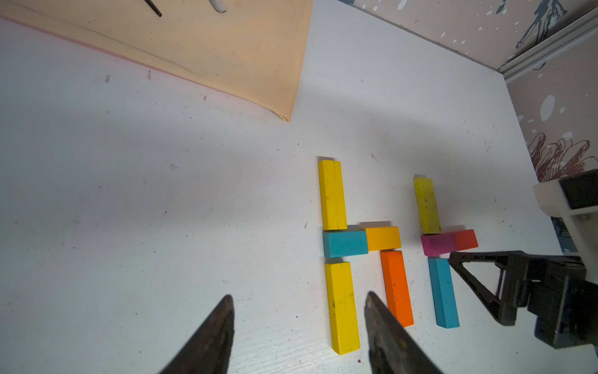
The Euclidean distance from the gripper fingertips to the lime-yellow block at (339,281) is 18.0 centimetres.
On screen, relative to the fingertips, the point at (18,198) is higher.
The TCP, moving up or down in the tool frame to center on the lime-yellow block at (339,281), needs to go 12.7 centimetres down.
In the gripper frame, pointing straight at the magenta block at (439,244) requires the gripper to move down.
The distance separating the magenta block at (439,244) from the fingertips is 33.3 centimetres.
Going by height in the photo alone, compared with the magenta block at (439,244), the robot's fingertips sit lower.
